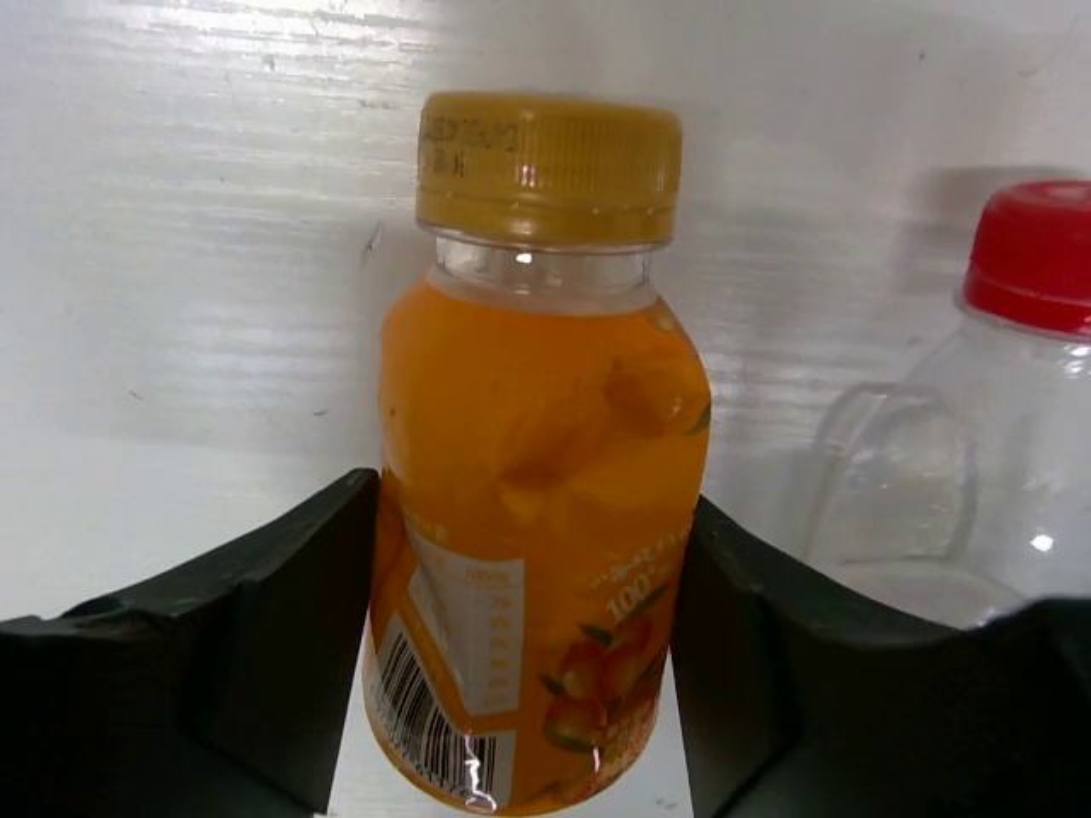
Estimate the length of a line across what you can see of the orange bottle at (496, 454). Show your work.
Physical size ≈ 5.2 cm
Endpoints: (383, 448), (704, 466)
Size in pixels = sqrt((704 - 383)^2 + (466 - 448)^2) = 322 px
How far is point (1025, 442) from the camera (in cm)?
16.2
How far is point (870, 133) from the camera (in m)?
0.126
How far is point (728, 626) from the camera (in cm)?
9.1
